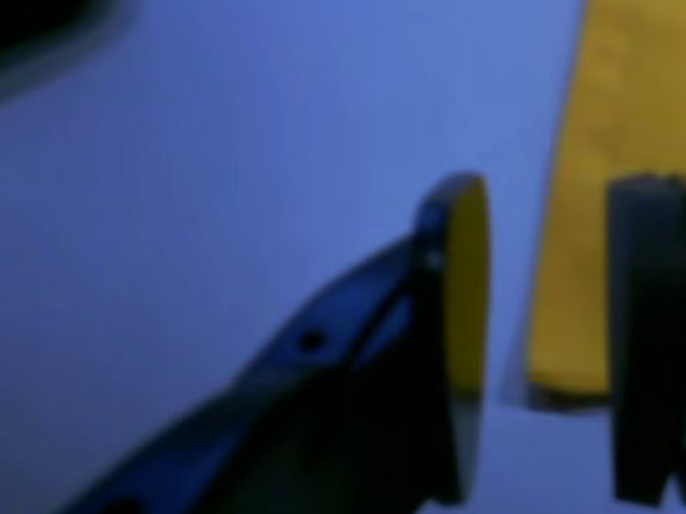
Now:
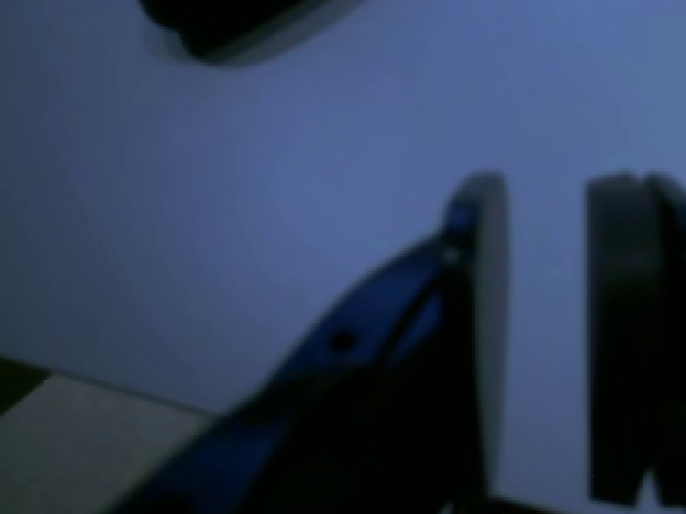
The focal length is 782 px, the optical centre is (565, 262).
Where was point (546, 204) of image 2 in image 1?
[286, 314]
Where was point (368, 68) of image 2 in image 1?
[68, 151]
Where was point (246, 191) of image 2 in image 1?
out of view
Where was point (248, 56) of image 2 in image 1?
out of view
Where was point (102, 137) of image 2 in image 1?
out of view
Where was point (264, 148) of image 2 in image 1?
out of view
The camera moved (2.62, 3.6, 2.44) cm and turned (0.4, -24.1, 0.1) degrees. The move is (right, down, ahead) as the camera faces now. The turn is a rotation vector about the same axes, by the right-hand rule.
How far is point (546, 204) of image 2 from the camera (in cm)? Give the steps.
Match in image 1: (286, 314)
Lens distortion: small
Corrected for the turn = (286, 314) rotated by (-0.4, 24.1, -0.1) degrees = (626, 317)
Shift in y = 317 − 204 = 113 px
Pixels from centre = 317 − 262 = 55 px
Depth = (focal length × move down − pixels from centre × move ahead) ÷ shift = (782 × 3.6 − 55 × 2.44) ÷ 113 = (2815.2 − 134.2) ÷ 113 = 2681 ÷ 113 = 23.7 cm
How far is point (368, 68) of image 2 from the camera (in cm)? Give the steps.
Match in image 1: (68, 151)
Lens distortion: small
Corrected for the turn = (68, 151) rotated by (-0.4, 24.1, -0.1) degrees = (450, 173)
Shift in y = 173 − 68 = 105 px
Pixels from centre = 173 − 262 = -89 px
Depth = (focal length × move down − pixels from centre × move ahead) ÷ shift = (782 × 3.6 − (-89) × 2.44) ÷ 105 = (2815.2 − (-217.16)) ÷ 105 = 3032.36 ÷ 105 = 28.9 cm
